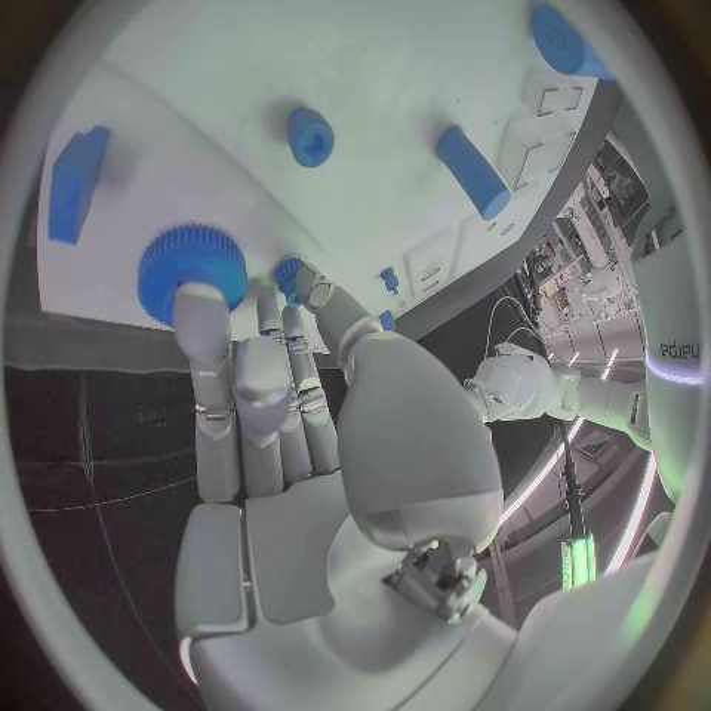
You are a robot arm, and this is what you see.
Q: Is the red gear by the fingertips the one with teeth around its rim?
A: The toothed gear by the fingertips is blue, not red.
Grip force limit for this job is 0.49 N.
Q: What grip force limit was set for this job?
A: 0.49 N
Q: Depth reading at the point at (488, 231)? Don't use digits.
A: Nineteen centimetres.
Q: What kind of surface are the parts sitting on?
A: They're on a smooth white panel or tabletop with some recessed slots along one side.
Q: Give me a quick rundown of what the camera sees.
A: A grey robotic hand is reaching toward a white work surface with several blue parts on it, including toothed gears and cylindrical pieces. Another pale robot arm or hand is off to the right, with light strips and a cluttered area behind it. The view is round and distorted, like a fisheye lens.
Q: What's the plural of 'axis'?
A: Axes
